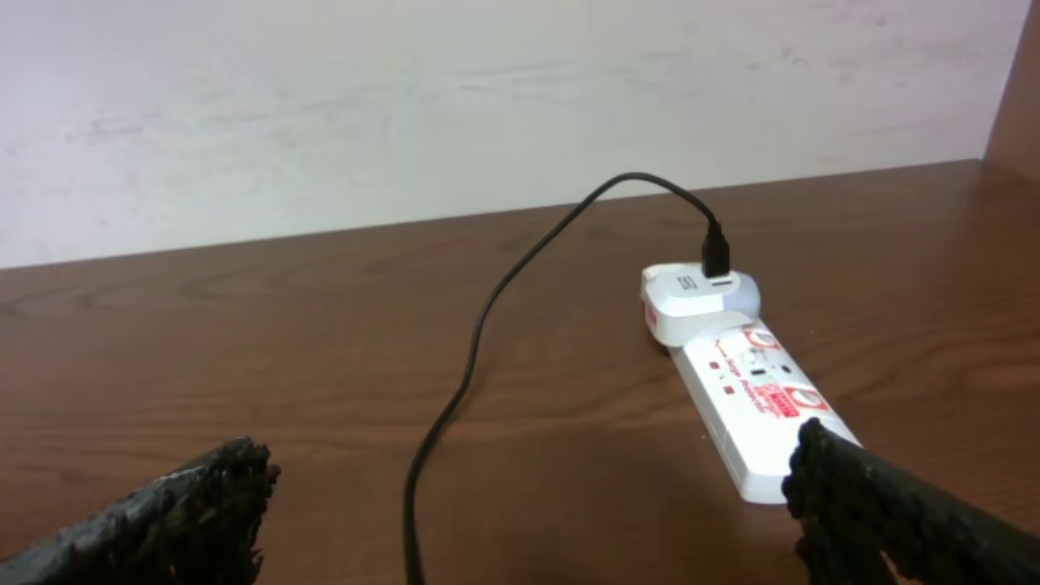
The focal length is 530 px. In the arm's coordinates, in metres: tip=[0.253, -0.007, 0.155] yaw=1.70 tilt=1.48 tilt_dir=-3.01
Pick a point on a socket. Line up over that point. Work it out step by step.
Socket: at (740, 382)
Spot straight below the gripper: below the image
Error right in the image: about 0.116 m
Error up in the image: about 0.176 m
Image right, in the arm's axes = (cos(yaw), sin(yaw)) = (cos(1.70), sin(1.70)) = (-0.129, 0.992)
Image up, in the arm's axes = (-sin(yaw), cos(yaw)) = (-0.992, -0.129)
Move = error right * image right + error up * image up = 0.116 * (-0.129, 0.992) + 0.176 * (-0.992, -0.129) = (-0.190, 0.092) m
Goal = tip + move = (0.253, -0.007) + (-0.190, 0.092) = (0.063, 0.085) m
Length of the move = sqrt((-0.190)^2 + 0.092^2) = 0.211 m
Lined up already (within 0.02 m)? 0.211 >= 0.02, so no
